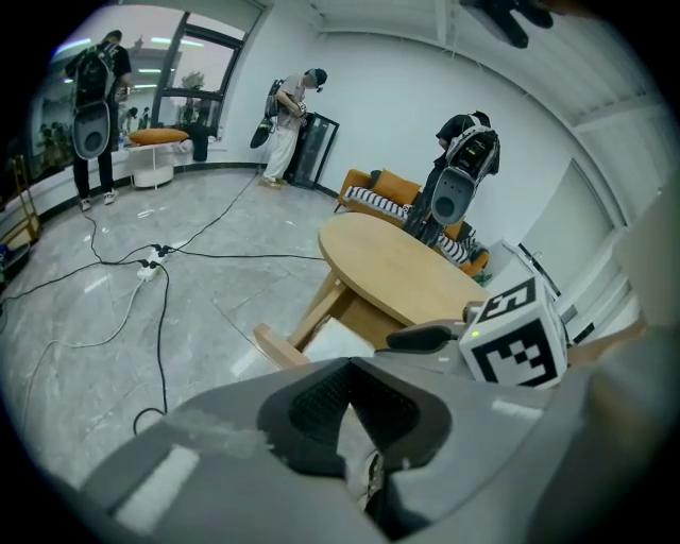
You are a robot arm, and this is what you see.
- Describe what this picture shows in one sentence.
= A fisheye view past a gripper's jaws shows a room with a wooden table, a sofa, cables on a shiny floor and three people wearing backpacks.
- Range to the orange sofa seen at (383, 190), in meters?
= 1.70
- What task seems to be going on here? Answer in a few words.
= People with backpack gear working around a room
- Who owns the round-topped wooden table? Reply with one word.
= Unknown
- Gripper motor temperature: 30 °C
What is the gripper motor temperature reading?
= The gripper motor temperature reads 30 °C.
